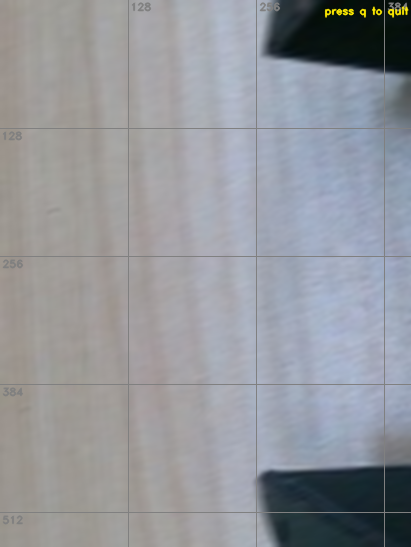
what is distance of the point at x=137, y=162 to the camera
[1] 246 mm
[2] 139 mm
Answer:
2
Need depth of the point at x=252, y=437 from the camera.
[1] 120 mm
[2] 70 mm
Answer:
1
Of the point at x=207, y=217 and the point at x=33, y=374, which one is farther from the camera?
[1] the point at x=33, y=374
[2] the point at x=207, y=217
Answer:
1
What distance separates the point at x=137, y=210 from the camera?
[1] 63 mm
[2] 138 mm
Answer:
2
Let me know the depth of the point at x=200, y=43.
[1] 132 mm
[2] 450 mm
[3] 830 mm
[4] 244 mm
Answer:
1
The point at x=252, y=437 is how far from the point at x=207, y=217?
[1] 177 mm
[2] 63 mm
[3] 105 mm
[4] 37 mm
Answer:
4
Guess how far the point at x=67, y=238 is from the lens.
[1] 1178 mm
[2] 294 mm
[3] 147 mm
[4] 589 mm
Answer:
3
